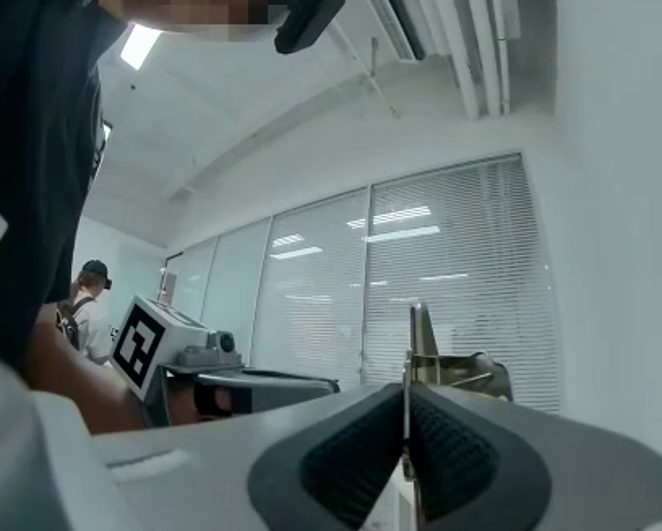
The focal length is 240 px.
Which one is closer to the lens, the surface at (549, 83) or the surface at (633, 286), in this image?

The surface at (633, 286).

I need to know: is the surface at (489, 133) over 3 metres from the camera?

No.

Give me the depth of the surface at (286, 192). In metres, please.

2.34 metres.

Depth of the surface at (399, 194) from the viewer? In metres, please.

1.54 metres.

Tell me which of the surface at (417, 208) and the surface at (325, 198) sits nearer to the lens.

The surface at (417, 208).

need distance the surface at (633, 286) to the surface at (325, 198)
In metres, please.

1.99 metres.

What's the spatial distance between the surface at (399, 194) and the surface at (489, 133)? In metres, please.

0.72 metres.

